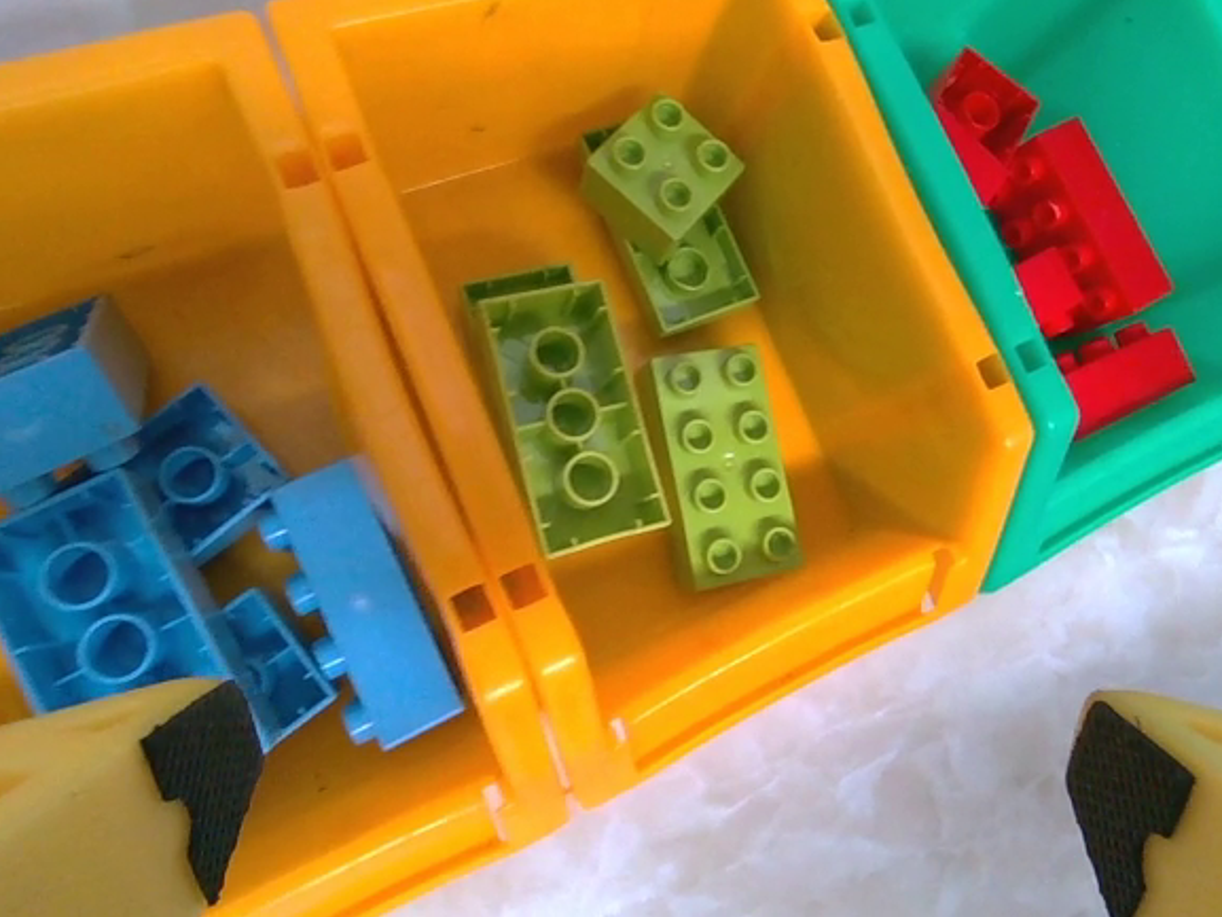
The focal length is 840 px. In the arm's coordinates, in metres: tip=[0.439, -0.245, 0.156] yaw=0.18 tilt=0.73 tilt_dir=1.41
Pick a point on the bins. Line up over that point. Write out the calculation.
Bins: pixel (498, 142)
Going straight down, the gripper lands at: (561, 685)
Error right in the picture ≈ -0.013 m
Error up in the picture ≈ 0.144 m
Picture right, in the arm's axes = (cos(yaw), sin(yaw)) = (cos(0.18), sin(0.18)) = (0.984, 0.179)
Picture up, in the arm's axes = (-sin(yaw), cos(yaw)) = (-0.179, 0.984)
Move = error right × picture right + error up × picture up = -0.013 × (0.984, 0.179) + 0.144 × (-0.179, 0.984) = (-0.039, 0.139) m
Goal = tip + move = (0.439, -0.245) + (-0.039, 0.139) = (0.400, -0.106) m
Distance to move = √((-0.039)² + 0.139²) = 0.144 m
Already lined up (within 0.02 m)? 0.144 ≥ 0.02, so no
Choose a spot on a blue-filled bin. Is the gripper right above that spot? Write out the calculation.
Blue-filled bin: pixel (117, 164)
Going straight down, the gripper lands at: (561, 685)
Error right in the picture ≈ -0.092 m
Error up in the picture ≈ 0.102 m
Picture right, in the arm's axes = (cos(yaw), sin(yaw)) = (cos(0.18), sin(0.18)) = (0.984, 0.179)
Picture up, in the arm's axes = (-sin(yaw), cos(yaw)) = (-0.179, 0.984)
Move = error right × picture right + error up × picture up = -0.092 × (0.984, 0.179) + 0.102 × (-0.179, 0.984) = (-0.109, 0.084) m
Goal = tip + move = (0.439, -0.245) + (-0.109, 0.084) = (0.330, -0.161) m
Distance to move = √((-0.109)² + 0.084²) = 0.138 m
Lined up (within 0.02 m)? 0.138 ≥ 0.02, so no
